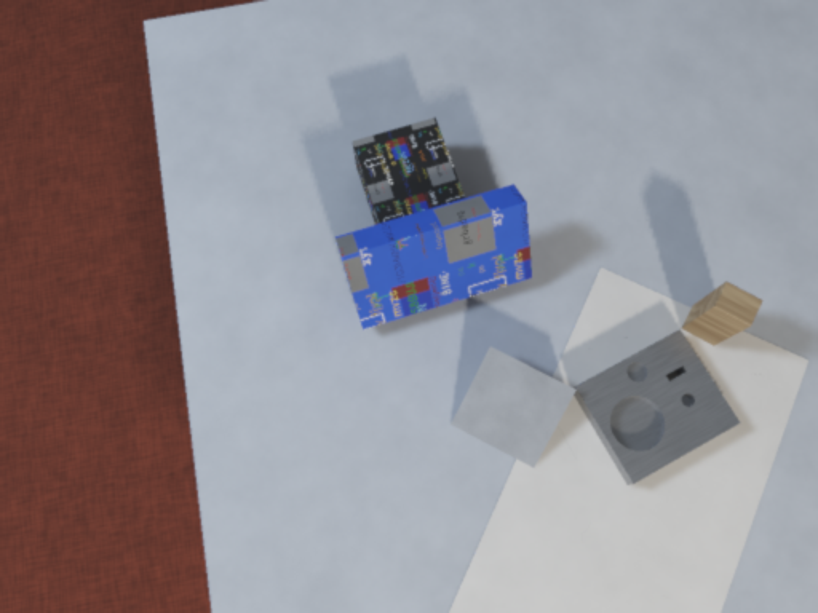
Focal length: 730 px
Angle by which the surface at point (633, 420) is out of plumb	90°
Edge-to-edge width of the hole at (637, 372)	0.018 m
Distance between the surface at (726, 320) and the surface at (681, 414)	0.093 m
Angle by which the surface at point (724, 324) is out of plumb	0°
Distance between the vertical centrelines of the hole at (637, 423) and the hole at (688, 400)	0.051 m
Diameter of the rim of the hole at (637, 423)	0.049 m
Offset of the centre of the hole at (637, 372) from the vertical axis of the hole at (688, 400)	0.050 m
